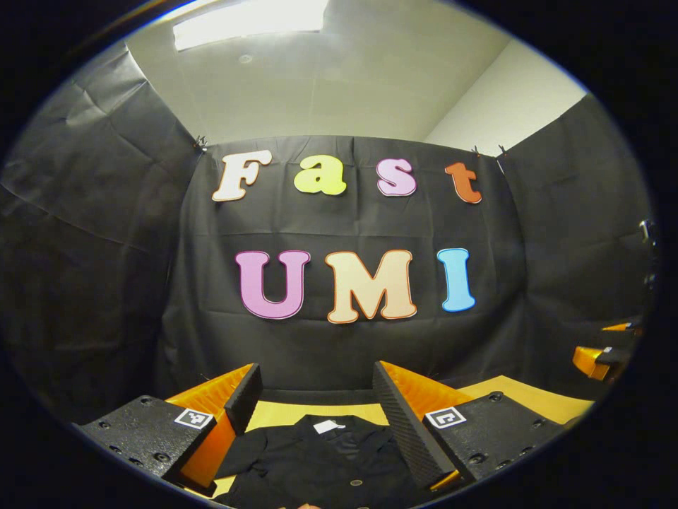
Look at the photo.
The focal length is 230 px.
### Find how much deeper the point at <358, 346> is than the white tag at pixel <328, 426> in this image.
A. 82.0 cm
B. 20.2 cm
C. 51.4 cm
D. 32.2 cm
D

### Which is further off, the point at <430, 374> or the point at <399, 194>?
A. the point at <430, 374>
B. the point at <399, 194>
B

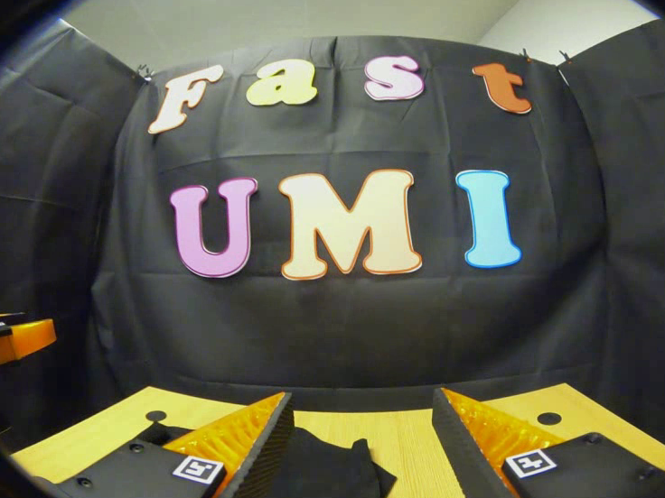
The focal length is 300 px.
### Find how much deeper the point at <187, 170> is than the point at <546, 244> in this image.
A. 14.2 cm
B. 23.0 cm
A

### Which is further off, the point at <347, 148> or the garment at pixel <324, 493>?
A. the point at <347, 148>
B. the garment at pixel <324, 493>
A

